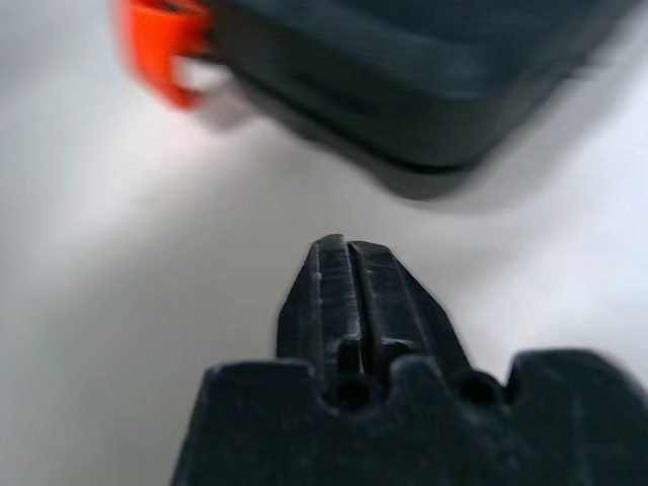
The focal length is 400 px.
Operator: Tell me how far into the scene the point at 456,279 sits, measured from the camera. Reply in plain English.
Robot: In this image, the depth of the point at 456,279 is roughly 0.125 m.
Operator: In terms of distance to the camera, which is greater: the point at 311,126 or the point at 255,403? Reply in plain English.
Robot: In terms of distance to the camera, between the point at 311,126 and the point at 255,403 the larger belongs to the point at 311,126.
Operator: Estimate how far from the lens the point at 413,277 is. Reply in plain English.
Robot: The point at 413,277 appears at a camera distance of 0.080 m.
Operator: From the camera, how far is the point at 566,140? Reply in plain English.
Robot: The camera is separated from the point at 566,140 by 0.136 m.
Operator: Can you tell how far the point at 253,143 is from the camera? Reply in plain English.
Robot: In this image, the depth of the point at 253,143 is roughly 0.152 m.
Operator: Give me the range from the camera to the point at 583,142. Reply in plain English.
Robot: Relative to the camera, the point at 583,142 sits at a depth of 0.135 m.
Operator: how far away is the point at 456,279 from the point at 583,142
Reply in plain English.
Robot: The point at 583,142 and the point at 456,279 are 0.066 m apart.
